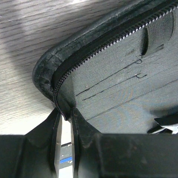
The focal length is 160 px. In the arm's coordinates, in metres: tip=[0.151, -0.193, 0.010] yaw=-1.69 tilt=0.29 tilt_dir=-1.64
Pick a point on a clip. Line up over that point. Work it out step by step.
Clip: at (176, 123)
Where the gripper would land: (64, 109)
Error right in the picture: about 0.140 m
Error up in the picture: about -0.057 m
Picture right, in the arm's axes = (cos(yaw), sin(yaw)) = (cos(-1.69), sin(-1.69)) = (-0.119, -0.993)
Picture up, in the arm's axes = (-sin(yaw), cos(yaw)) = (0.993, -0.119)
Move = error right * picture right + error up * picture up = 0.140 * (-0.119, -0.993) + (-0.057) * (0.993, -0.119) = (-0.073, -0.132) m
Goal = tip + move = (0.151, -0.193) + (-0.073, -0.132) = (0.078, -0.325) m
Length of the move = sqrt((-0.073)^2 + (-0.132)^2) = 0.151 m
Lined up already (within 0.02 m)? 0.151 >= 0.02, so no
